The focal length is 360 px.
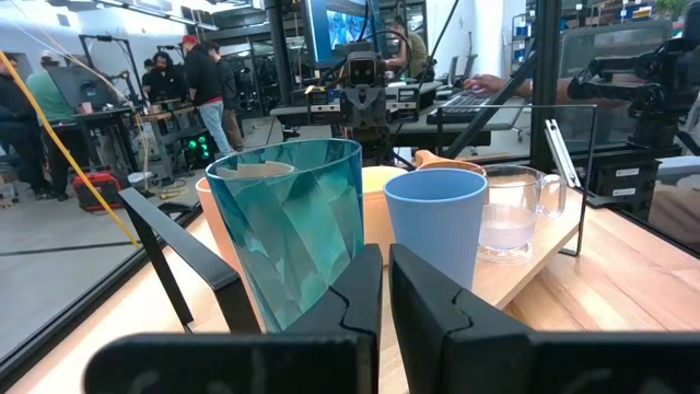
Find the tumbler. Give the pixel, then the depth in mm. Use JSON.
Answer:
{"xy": [291, 236], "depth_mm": 181}

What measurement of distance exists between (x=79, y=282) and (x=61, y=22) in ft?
10.212

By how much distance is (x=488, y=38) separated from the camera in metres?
3.737

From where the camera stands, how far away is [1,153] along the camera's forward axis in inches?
146.68

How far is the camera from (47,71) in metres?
3.427

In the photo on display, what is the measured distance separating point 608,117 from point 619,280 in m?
0.647

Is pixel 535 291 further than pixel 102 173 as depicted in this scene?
No

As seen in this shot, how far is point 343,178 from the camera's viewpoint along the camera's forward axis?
18.5cm

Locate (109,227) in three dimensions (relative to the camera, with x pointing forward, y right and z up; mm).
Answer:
(3227, -2234, -245)

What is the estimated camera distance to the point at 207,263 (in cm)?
14.3

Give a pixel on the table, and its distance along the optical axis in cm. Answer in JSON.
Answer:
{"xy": [166, 114], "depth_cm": 407.9}

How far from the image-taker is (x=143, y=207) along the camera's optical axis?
229 millimetres

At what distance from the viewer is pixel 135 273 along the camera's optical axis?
518 millimetres

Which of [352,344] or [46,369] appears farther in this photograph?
[46,369]

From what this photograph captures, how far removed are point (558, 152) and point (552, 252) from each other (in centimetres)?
37.4

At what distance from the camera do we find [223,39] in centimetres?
429.8

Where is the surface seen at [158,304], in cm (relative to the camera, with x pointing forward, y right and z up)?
(43.6, -24.2, -12.9)

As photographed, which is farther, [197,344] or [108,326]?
[108,326]

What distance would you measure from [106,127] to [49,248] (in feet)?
4.876
